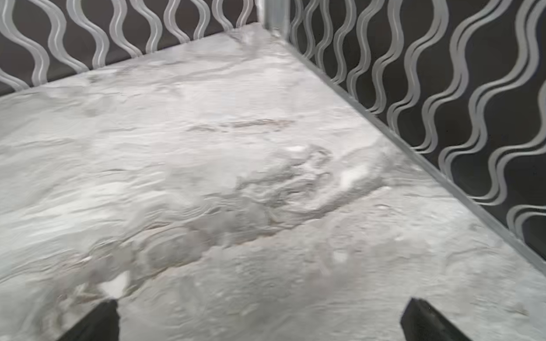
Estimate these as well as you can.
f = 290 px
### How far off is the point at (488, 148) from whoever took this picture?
roughly 29.3 cm

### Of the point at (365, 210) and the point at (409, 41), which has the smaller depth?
the point at (365, 210)

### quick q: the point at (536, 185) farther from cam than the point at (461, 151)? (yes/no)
no

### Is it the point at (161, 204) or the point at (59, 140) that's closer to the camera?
the point at (161, 204)

